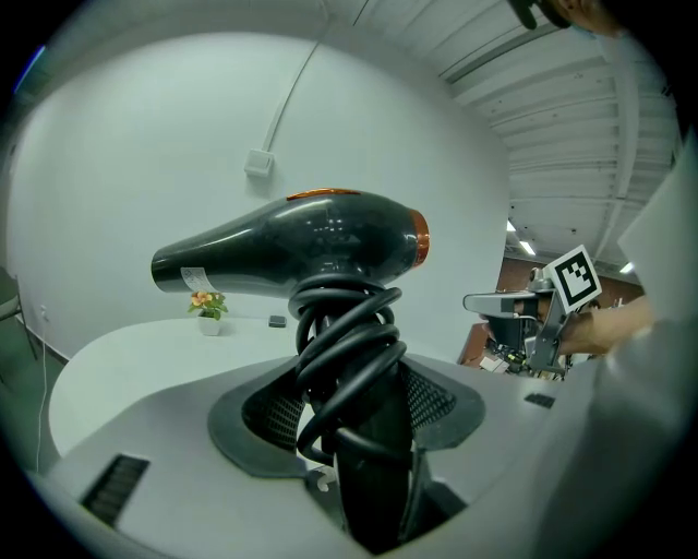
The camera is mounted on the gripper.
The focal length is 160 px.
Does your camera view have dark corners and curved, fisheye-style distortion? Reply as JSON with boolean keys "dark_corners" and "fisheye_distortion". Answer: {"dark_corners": true, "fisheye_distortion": true}
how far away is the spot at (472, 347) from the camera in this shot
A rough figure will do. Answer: approx. 1272 millimetres
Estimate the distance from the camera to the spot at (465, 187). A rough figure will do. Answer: approx. 882 millimetres
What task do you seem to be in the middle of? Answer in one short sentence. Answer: I seem to be handling a hair dryer with its cord wrapped around the handle.
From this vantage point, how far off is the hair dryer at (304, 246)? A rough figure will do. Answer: approx. 107 millimetres
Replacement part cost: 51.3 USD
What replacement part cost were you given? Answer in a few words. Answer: 51.3 USD
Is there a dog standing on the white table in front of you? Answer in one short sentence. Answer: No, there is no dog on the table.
